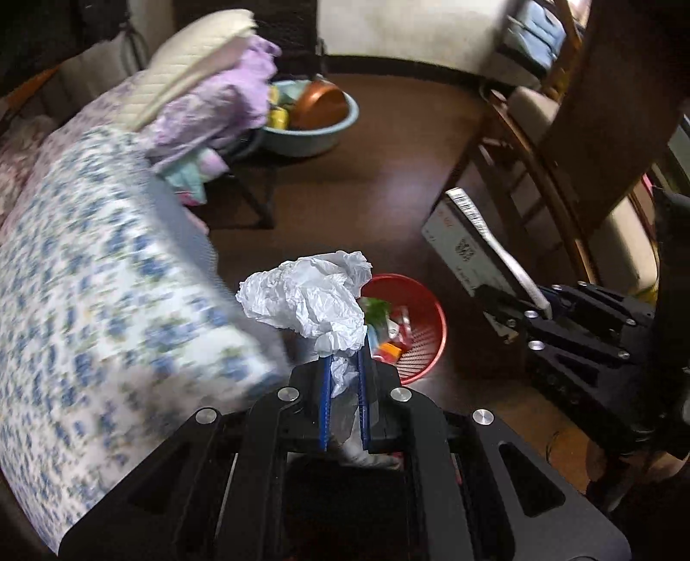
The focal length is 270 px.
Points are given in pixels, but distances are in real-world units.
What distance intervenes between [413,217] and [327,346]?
752 mm

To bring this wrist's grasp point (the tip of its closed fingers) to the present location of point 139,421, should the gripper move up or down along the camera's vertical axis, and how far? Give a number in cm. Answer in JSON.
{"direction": "down", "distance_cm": 4.8}

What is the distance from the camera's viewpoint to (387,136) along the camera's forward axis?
0.94 m

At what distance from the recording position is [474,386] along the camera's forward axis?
23.92 inches

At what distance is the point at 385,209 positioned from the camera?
0.79 meters

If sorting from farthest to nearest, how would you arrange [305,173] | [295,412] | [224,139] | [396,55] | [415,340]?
1. [396,55]
2. [305,173]
3. [415,340]
4. [224,139]
5. [295,412]

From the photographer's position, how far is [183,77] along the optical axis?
314 mm

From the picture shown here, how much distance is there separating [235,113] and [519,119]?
1.800 feet

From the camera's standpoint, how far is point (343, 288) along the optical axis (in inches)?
4.63

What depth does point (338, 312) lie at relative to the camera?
10.9cm

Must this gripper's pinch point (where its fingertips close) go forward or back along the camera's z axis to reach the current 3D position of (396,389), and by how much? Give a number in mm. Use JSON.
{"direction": "back", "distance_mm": 52}

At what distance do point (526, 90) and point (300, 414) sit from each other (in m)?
0.65

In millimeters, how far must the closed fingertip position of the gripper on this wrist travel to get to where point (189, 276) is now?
102

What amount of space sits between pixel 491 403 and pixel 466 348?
182mm

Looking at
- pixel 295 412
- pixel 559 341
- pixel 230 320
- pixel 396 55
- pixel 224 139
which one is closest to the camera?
pixel 295 412

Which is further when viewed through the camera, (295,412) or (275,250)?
(275,250)

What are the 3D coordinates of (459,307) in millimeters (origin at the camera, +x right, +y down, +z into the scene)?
(316, 85, 691)

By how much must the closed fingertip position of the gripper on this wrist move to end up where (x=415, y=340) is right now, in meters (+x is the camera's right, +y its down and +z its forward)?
(0.156, 0.106, 0.431)

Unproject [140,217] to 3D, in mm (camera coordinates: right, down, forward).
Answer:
(-157, -45, 155)

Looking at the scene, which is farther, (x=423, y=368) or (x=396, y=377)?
(x=423, y=368)

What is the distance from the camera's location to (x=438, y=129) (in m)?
1.01

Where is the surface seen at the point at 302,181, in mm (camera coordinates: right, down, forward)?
(-136, -303, 809)

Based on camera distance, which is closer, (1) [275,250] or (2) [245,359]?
(2) [245,359]

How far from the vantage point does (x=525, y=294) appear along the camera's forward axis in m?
0.14

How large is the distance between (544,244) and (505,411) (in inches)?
19.32

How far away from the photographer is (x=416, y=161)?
898mm

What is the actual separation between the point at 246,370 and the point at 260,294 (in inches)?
1.61
